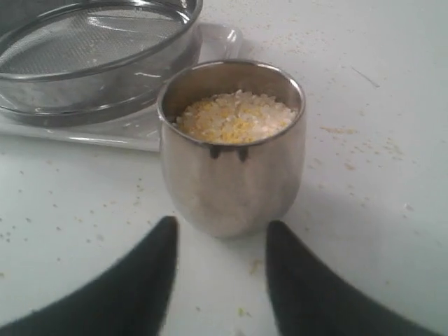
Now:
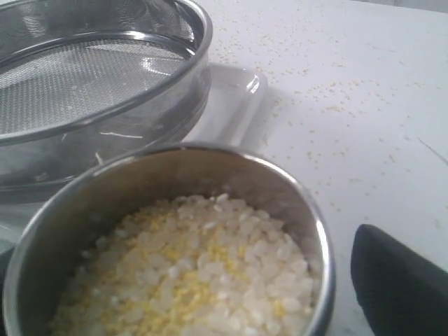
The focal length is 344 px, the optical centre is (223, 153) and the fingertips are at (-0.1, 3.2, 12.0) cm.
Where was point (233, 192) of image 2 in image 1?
[243, 89]
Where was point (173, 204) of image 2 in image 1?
[211, 99]
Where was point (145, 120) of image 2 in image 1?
[165, 61]
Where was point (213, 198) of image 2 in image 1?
[233, 93]
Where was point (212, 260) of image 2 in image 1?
[245, 113]
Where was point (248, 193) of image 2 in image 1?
[252, 88]
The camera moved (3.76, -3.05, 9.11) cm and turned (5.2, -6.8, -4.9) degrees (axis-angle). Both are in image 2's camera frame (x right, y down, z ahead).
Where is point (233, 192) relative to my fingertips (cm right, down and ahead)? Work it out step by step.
Match in image 1: (243, 89)
Lens distortion: small
Corrected for the turn = (243, 89) rotated by (-5.2, 6.8, 4.9) degrees = (288, 124)
Parallax in y = 124 − 192 = -68 px
Pixels from centre = 124 − 153 = -29 px
Depth = (focal length × move down − pixels from centre × move ahead) / parallax = (344 × (-3.05) − (-29) × 9.11) / (-68) = (-1049.2 − (-264.19)) / (-68) = -785.01 / (-68) = 11.5 cm
Right of the camera = (x − centre x) × depth / focal length = (233 − 223) × 11.5 / 344 = 0.3 cm
Down from the camera = (y − centre y) × depth / focal length = (192 − 153) × 11.5 / 344 = 1.3 cm
Offset = (right, down, depth) − fingertips = (0.3, 1.3, 11.5) − (-0.1, 3.2, 12.0) = (0.4, -1.9, -0.5) cm
Between the fingers? no
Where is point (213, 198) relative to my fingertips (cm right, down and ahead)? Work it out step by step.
Match in image 1: (233, 93)
Lens distortion: small
Corrected for the turn = (233, 93) rotated by (-5.2, 6.8, 4.9) degrees = (278, 127)
Parallax in y = 127 − 198 = -71 px
Pixels from centre = 127 − 153 = -26 px
Depth = (focal length × move down − pixels from centre × move ahead) / parallax = (344 × (-3.05) − (-26) × 9.11) / (-71) = (-1049.2 − (-236.86)) / (-71) = -812.34 / (-71) = 11.4 cm
Right of the camera = (x − centre x) × depth / focal length = (213 − 223) × 11.4 / 344 = -0.3 cm
Down from the camera = (y − centre y) × depth / focal length = (198 − 153) × 11.4 / 344 = 1.5 cm
Offset = (right, down, depth) − fingertips = (-0.3, 1.5, 11.4) − (-0.1, 3.2, 12.0) = (-0.2, -1.7, -0.6) cm
Between the fingers? maybe
